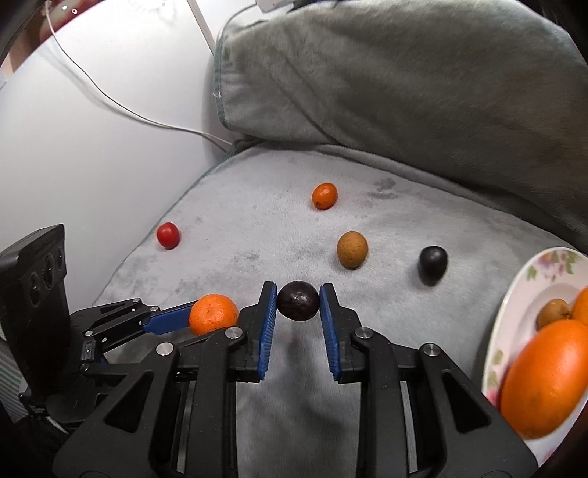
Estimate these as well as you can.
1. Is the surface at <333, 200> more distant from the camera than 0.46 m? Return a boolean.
False
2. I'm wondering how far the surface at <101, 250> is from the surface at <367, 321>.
0.378 m.
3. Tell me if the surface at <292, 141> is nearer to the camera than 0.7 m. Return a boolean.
True
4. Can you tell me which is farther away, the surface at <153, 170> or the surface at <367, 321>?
The surface at <153, 170>.
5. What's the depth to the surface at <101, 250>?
0.260 m.
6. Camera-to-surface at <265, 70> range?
0.246 m.
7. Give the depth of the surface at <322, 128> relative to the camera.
0.270 m.
